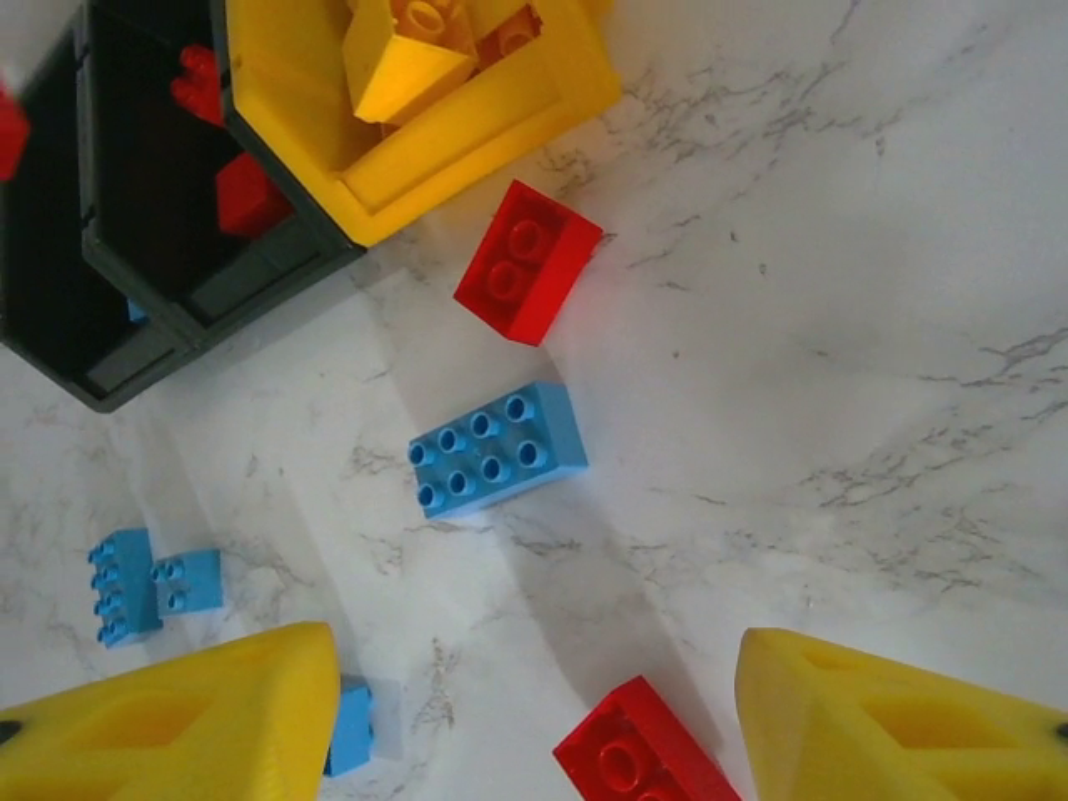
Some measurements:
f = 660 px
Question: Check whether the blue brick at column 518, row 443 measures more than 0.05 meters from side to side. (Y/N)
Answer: N.

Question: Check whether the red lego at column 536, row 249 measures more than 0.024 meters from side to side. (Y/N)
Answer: Y.

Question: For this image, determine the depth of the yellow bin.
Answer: Approx. 0.245 meters.

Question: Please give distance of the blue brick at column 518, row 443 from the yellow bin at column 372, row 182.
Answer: Approx. 0.112 meters.

